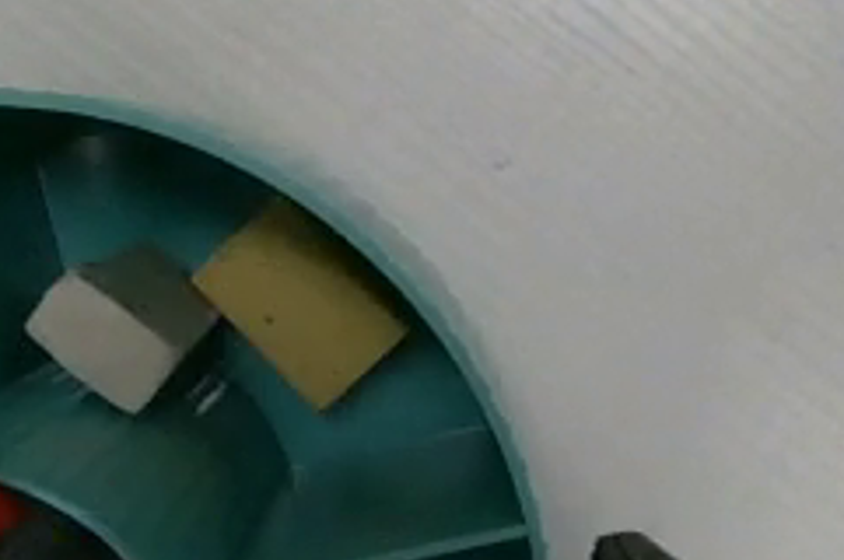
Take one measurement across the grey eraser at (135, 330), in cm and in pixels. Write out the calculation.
Physical size ≈ 2.0 cm
Edges: (70, 271), (176, 367)
Size in pixels = √((176 − 70)² + (367 − 271)²) = 143 px
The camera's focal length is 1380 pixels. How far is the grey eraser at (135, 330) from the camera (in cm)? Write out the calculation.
Distance = focal length × physical size / size in pixels = 1380 × 2.0 / 143 = 19.3 cm
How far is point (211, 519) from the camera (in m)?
0.19
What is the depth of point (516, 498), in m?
0.20
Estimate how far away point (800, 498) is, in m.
0.27
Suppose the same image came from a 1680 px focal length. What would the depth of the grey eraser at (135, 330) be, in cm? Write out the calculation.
Distance = focal length × physical size / size in pixels = 1680 × 2.0 / 143 = 23.5 cm
